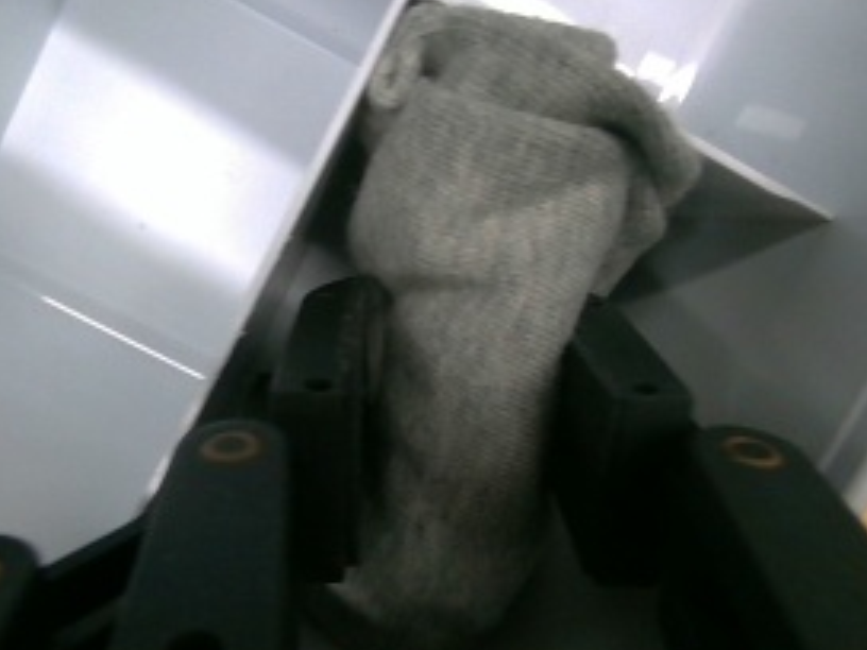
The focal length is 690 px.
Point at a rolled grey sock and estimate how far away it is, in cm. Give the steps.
Pixel: (492, 253)
Opposite edges: (333, 608), (573, 31)
Size in the image = sqrt((573 - 333)^2 + (608 - 31)^2) = 625 px
True size: about 7.1 cm
Distance from the camera = focal length * true size / size in the image = 690 * 7.1 / 625 = 7.8 cm
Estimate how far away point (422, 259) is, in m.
0.077
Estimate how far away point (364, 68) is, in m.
0.074
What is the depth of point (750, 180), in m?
0.084
